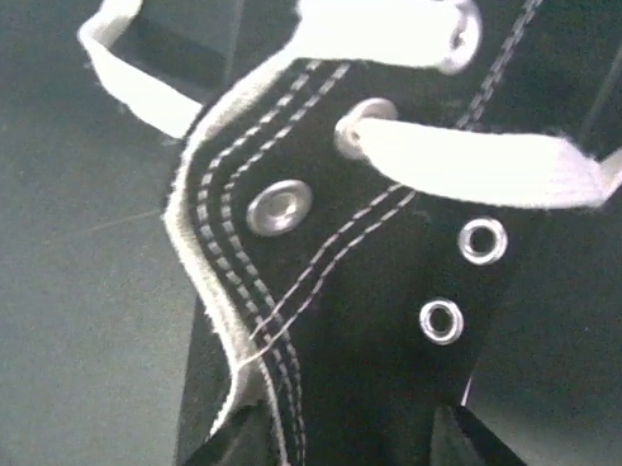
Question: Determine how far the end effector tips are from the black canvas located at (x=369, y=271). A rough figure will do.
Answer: Approximately 3 centimeters.

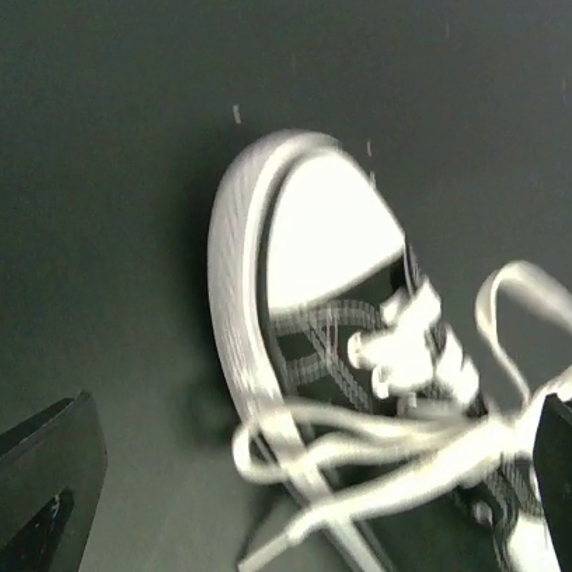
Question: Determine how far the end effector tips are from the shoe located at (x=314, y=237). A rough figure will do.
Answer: Approximately 10 centimeters.

